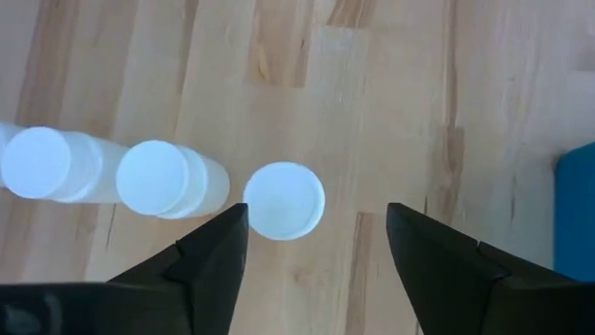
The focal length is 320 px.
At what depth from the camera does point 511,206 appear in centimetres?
20.8

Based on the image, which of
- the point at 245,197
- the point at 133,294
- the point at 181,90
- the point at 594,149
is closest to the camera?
the point at 133,294

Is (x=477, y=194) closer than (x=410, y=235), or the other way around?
(x=410, y=235)

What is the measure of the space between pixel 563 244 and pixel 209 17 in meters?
0.282

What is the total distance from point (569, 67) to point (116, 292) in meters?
0.288

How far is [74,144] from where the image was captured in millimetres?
159

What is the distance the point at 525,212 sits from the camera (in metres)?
0.207

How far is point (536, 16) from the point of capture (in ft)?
0.729

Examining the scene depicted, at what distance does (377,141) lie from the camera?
21.7 centimetres

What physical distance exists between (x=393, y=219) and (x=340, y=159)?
0.121 m

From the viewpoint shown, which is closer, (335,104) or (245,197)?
(245,197)

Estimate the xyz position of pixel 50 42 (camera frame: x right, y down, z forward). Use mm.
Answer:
(-190, -97, 239)

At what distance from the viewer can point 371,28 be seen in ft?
0.746

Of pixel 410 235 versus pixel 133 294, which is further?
pixel 410 235

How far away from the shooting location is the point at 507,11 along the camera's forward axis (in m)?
0.224

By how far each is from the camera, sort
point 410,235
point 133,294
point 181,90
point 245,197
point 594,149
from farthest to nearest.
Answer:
point 181,90
point 594,149
point 245,197
point 410,235
point 133,294

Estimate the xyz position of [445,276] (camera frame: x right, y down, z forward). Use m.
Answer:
(0.034, 0.025, 0.073)

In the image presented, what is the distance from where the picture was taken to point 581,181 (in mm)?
182

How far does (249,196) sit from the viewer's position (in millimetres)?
146

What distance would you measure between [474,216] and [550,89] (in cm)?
10.3

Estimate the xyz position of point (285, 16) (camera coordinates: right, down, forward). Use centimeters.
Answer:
(-0.9, -11.1, 23.2)

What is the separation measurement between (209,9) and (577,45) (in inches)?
10.40

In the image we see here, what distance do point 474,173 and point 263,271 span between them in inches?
6.12
